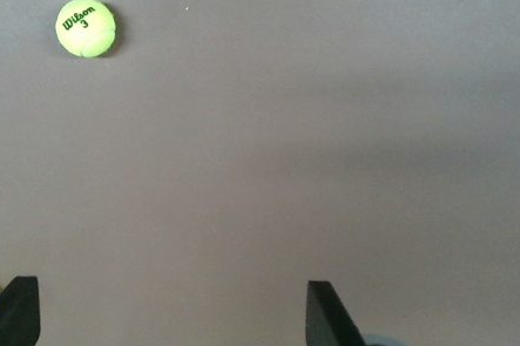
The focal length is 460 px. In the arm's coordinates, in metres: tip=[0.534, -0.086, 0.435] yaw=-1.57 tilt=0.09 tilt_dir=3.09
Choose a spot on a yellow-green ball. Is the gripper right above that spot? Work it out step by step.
Yellow-green ball: pixel (85, 26)
Going straight down, the gripper lands at: (195, 123)
Error right in the picture ~ -0.122 m
Error up in the picture ~ 0.124 m
Picture right, in the arm's axes = (cos(yaw), sin(yaw)) = (cos(-1.57), sin(-1.57)) = (0.001, -1.000)
Picture up, in the arm's axes = (-sin(yaw), cos(yaw)) = (1.000, 0.001)
Move = error right * picture right + error up * picture up = -0.122 * (0.001, -1.000) + 0.124 * (1.000, 0.001) = (0.124, 0.122) m
Goal = tip + move = (0.534, -0.086) + (0.124, 0.122) = (0.658, 0.036) m
Length of the move = sqrt(0.124**2 + 0.122**2) = 0.174 m
Lined up (within 0.02 m)? 0.174 >= 0.02, so no
